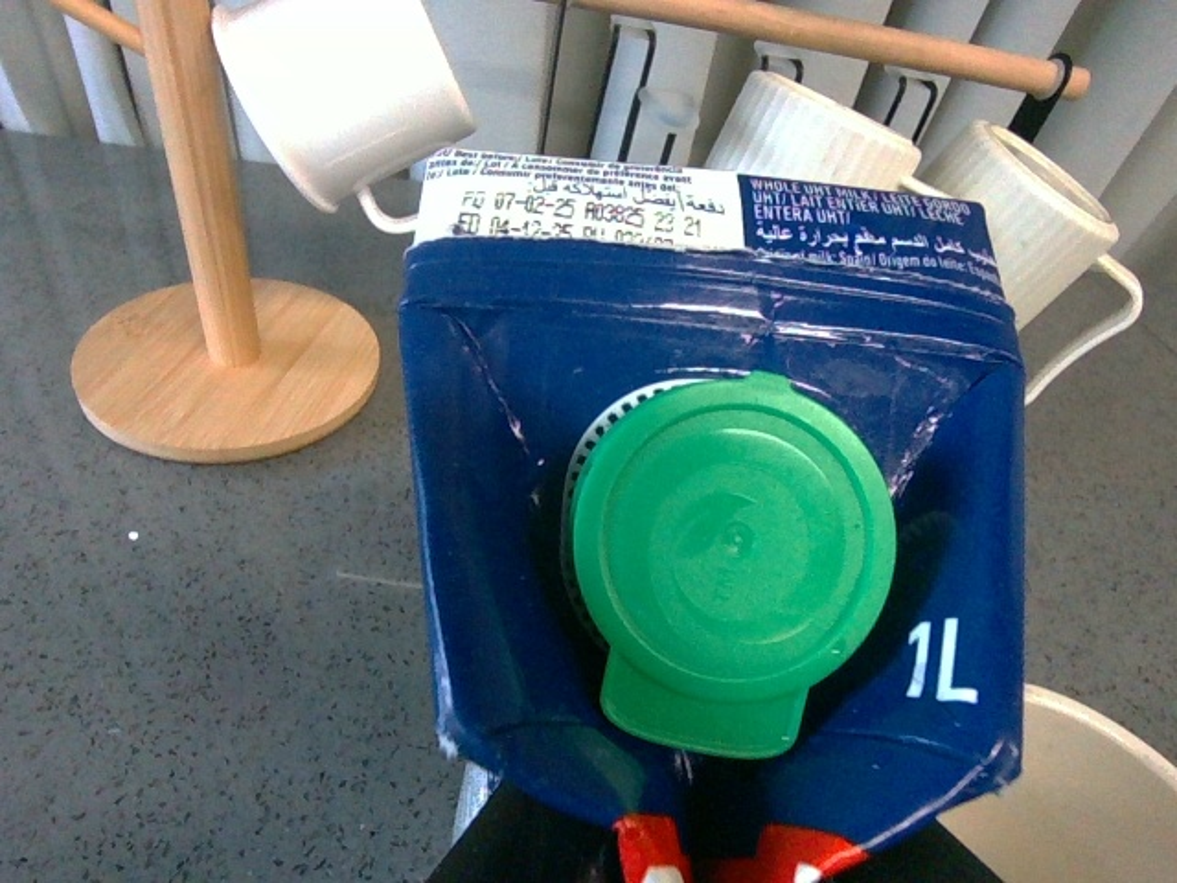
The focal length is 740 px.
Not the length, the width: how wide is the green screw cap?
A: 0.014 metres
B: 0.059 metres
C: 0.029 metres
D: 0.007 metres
C
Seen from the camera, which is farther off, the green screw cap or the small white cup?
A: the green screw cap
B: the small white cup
B
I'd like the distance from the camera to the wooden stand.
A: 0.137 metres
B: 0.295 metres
B
